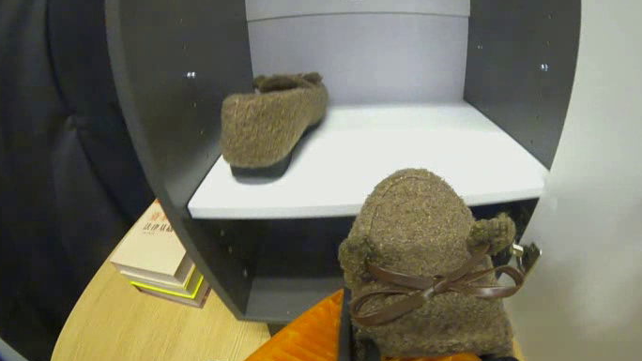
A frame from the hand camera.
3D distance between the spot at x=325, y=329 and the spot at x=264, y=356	30 mm
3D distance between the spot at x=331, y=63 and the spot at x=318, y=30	51 mm
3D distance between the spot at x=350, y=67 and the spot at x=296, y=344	347 mm
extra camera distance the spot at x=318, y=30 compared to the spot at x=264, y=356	242 mm
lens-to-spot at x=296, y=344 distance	99 mm
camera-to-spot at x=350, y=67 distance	355 mm
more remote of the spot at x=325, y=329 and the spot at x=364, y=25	the spot at x=364, y=25
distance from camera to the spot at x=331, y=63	354 mm
